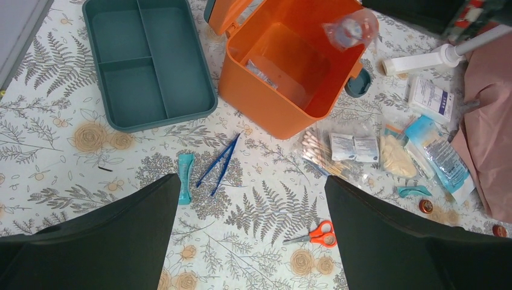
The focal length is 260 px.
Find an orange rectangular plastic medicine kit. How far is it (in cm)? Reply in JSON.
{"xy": [279, 39], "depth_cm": 48.7}
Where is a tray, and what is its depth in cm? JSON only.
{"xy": [157, 90], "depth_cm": 40.1}
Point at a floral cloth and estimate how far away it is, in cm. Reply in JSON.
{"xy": [228, 254], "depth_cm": 37.7}
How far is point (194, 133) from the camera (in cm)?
40.4
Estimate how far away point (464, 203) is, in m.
0.519
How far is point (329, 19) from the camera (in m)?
0.437
